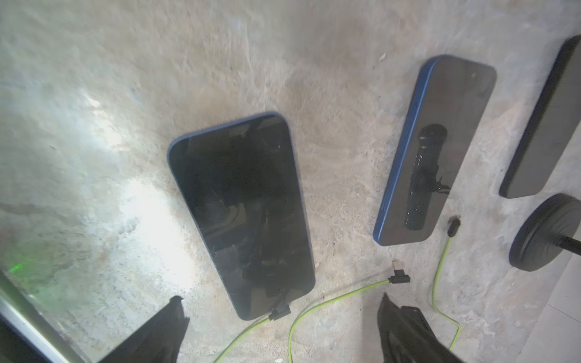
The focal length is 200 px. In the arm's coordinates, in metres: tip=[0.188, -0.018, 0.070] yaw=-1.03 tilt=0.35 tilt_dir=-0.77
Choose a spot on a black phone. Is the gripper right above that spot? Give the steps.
Black phone: at (233, 165)
Where the gripper would land: (258, 236)
Error right in the image ≈ -0.012 m
Error up in the image ≈ 0.049 m
Image right, in the arm's axes = (cos(yaw), sin(yaw)) = (cos(-1.03), sin(-1.03)) = (0.515, -0.857)
Image up, in the arm's axes = (-sin(yaw), cos(yaw)) = (0.857, 0.515)
Move = error right × image right + error up × image up = -0.012 × (0.515, -0.857) + 0.049 × (0.857, 0.515) = (0.036, 0.036) m
Goal = tip + move = (0.188, -0.018) + (0.036, 0.036) = (0.224, 0.018) m
Length of the move = √(0.036² + 0.036²) = 0.051 m
Lined up (within 0.02 m)? 0.051 ≥ 0.02, so no
